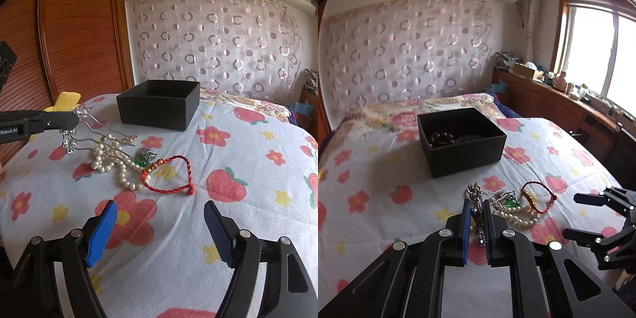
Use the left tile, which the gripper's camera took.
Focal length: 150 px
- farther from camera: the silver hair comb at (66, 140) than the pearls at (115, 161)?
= No
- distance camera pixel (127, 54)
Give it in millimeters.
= 1807
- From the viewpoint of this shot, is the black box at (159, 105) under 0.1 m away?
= No
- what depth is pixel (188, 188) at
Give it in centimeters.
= 15.8
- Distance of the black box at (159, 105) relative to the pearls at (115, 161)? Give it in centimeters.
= 10.9
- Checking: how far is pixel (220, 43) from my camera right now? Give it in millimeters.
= 1344
